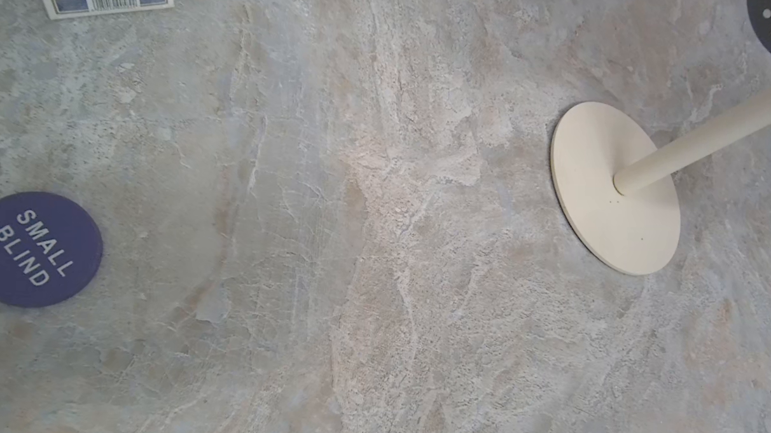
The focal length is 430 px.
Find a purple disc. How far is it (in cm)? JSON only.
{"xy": [32, 249], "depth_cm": 17.9}
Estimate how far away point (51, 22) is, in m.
0.207
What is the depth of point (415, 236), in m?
0.257
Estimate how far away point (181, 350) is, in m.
0.193
